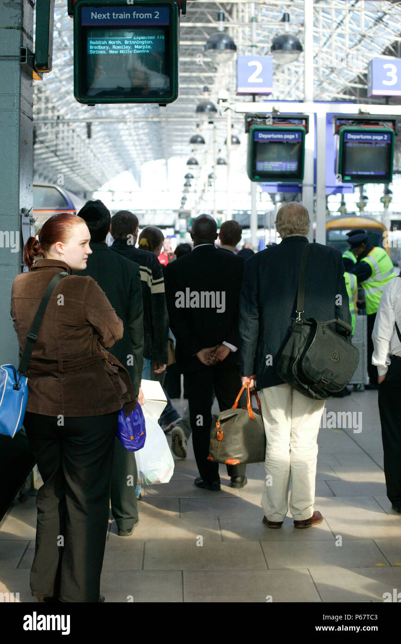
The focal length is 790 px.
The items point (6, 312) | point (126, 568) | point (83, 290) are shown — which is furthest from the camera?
point (6, 312)

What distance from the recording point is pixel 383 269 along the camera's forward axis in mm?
9914

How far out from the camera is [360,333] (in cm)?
1004

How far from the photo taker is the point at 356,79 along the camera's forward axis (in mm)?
36750

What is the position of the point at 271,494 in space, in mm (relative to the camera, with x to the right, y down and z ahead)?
(430, 1045, 4797)

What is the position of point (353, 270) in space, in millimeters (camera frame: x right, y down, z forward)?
(1905, -636, 9812)

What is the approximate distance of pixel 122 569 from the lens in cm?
421

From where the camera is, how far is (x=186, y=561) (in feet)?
14.2

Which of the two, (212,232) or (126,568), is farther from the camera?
(212,232)

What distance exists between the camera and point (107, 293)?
4.52 metres

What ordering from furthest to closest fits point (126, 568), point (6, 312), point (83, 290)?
point (6, 312), point (126, 568), point (83, 290)

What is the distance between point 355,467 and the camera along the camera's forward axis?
6301 mm

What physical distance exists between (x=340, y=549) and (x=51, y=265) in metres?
2.41

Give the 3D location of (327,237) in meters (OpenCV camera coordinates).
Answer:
(4.28, -2.84, 26.52)

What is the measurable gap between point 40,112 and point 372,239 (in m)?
18.2

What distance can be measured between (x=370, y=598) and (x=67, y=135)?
42815 mm

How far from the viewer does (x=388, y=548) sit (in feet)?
14.9

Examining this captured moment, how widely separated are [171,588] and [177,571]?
0.79 ft

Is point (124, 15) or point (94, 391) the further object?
point (124, 15)

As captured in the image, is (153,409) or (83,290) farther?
(153,409)

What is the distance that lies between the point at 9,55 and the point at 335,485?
12.2 feet

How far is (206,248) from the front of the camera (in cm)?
561
